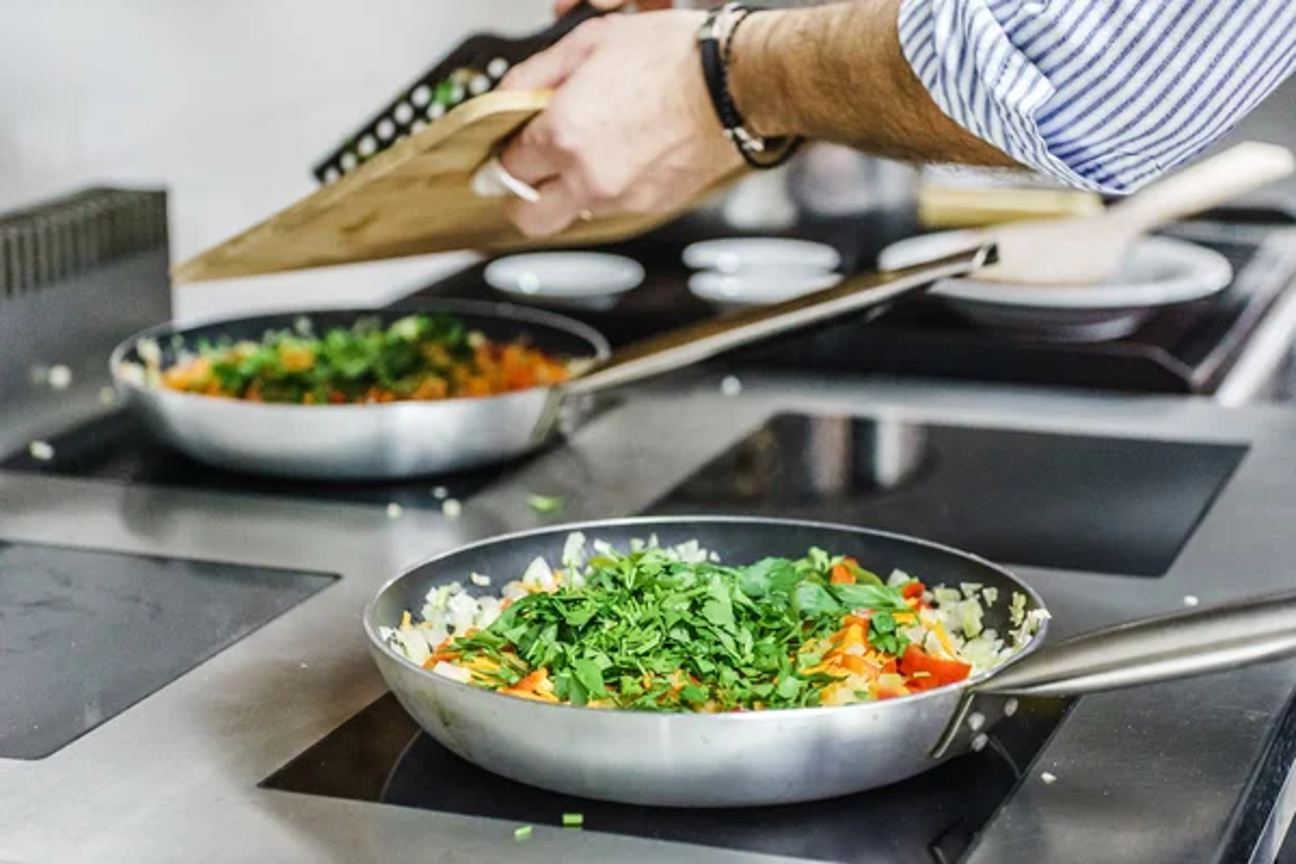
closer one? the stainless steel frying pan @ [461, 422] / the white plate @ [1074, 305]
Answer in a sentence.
The stainless steel frying pan is in front.
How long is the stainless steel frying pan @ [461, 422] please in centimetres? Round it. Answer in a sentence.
It comes to about 47 centimetres.
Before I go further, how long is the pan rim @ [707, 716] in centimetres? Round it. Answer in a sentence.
It's about 29 centimetres long.
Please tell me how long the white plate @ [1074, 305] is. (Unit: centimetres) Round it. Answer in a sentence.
It's about 23 centimetres long.
